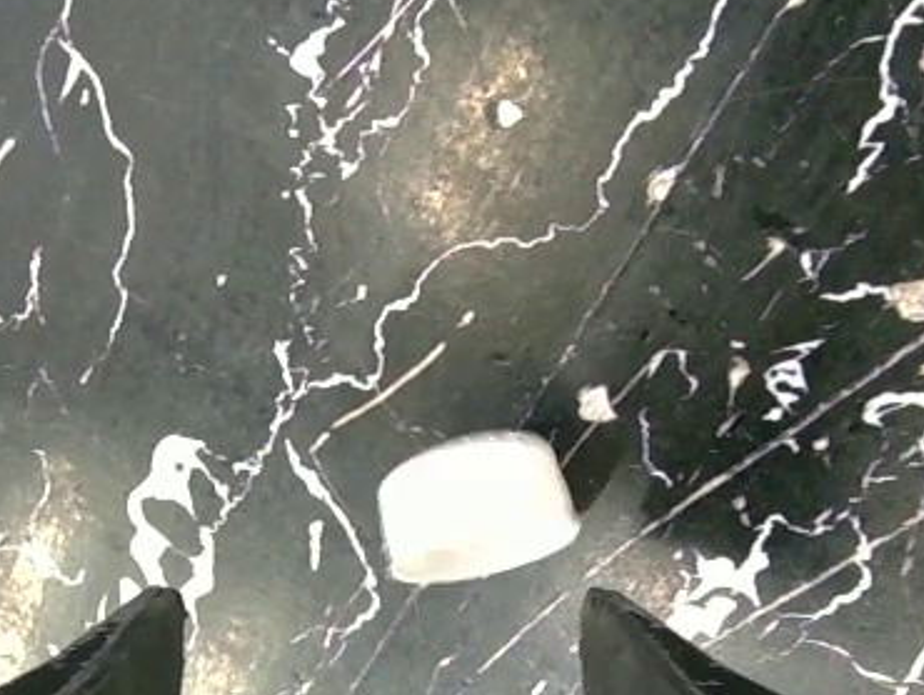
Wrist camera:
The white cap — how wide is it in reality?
32 mm, roughly.
